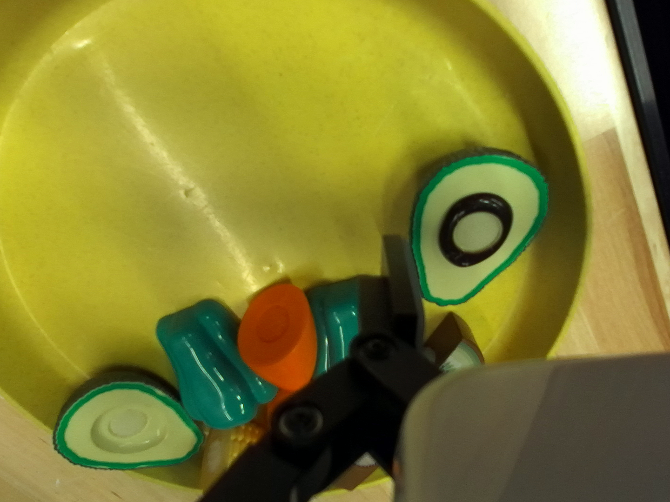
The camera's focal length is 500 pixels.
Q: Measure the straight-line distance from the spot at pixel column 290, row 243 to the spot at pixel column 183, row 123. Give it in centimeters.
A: ~6.2 centimeters
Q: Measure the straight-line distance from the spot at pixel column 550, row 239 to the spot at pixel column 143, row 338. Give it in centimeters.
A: ~18.3 centimeters
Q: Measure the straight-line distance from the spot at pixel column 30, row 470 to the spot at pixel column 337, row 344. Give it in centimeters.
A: ~19.9 centimeters
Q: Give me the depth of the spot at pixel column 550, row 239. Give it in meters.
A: I'd estimate 0.201 meters.
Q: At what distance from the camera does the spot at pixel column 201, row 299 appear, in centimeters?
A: The depth is 21.8 centimeters.
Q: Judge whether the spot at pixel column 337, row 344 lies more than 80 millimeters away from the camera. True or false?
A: True
